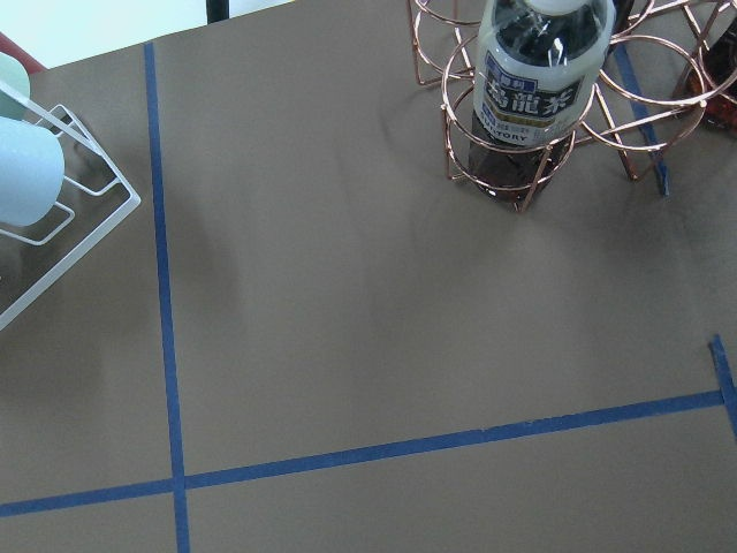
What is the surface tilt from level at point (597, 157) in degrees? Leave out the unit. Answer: 0
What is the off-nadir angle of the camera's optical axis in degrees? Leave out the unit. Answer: 16
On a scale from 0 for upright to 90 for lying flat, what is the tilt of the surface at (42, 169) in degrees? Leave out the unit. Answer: 34
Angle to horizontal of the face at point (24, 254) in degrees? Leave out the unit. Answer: 3
